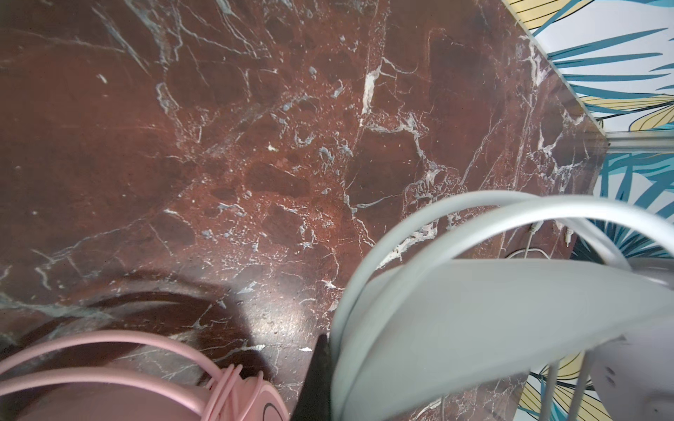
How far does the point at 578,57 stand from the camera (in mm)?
370

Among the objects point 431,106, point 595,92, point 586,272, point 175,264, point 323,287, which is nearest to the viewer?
point 586,272

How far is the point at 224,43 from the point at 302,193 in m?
0.114

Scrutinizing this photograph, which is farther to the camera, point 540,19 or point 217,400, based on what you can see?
point 540,19

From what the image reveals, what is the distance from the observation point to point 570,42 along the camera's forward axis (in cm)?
35.0

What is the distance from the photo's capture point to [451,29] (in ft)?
0.823

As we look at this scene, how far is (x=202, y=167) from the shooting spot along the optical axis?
0.168 m

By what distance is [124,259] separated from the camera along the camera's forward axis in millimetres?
158

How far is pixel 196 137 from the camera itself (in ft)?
0.536

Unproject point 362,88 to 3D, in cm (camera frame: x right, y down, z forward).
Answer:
(2.4, -10.4, 21.5)

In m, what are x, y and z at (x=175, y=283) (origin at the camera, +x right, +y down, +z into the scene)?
(-0.119, 0.051, 0.175)

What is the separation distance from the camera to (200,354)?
165 mm

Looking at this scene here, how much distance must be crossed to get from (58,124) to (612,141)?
2.957 feet

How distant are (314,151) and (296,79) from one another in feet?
0.178

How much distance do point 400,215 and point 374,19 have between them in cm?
17.7

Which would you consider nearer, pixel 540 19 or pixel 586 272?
pixel 586 272

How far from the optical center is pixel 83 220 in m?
0.145

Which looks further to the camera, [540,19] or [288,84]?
[540,19]

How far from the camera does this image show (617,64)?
0.363m

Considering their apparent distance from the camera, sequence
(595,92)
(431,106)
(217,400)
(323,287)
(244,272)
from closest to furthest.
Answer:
(217,400) < (244,272) < (323,287) < (431,106) < (595,92)

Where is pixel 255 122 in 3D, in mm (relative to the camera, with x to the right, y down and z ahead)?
(-62, -62, 179)

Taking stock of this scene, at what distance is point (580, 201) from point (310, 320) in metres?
0.225

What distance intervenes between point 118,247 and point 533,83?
0.506m
